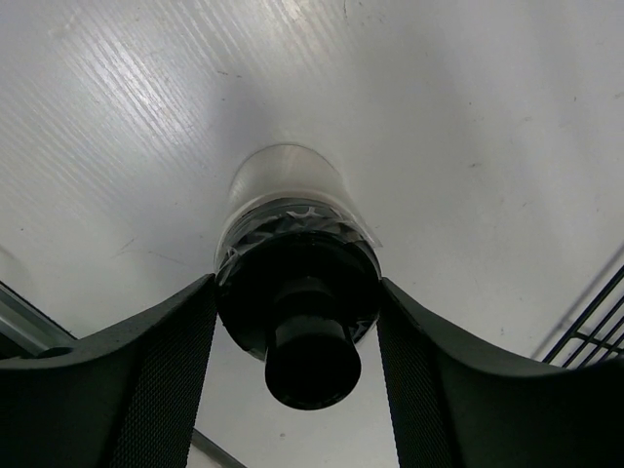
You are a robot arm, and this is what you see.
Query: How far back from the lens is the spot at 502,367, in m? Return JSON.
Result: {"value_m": 0.064}
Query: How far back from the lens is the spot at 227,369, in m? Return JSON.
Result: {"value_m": 0.271}
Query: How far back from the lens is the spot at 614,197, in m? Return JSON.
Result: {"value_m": 0.255}
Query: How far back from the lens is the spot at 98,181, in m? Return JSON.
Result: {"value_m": 0.205}
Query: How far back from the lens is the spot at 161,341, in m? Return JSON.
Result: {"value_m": 0.094}
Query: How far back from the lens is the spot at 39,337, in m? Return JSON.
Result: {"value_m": 0.233}
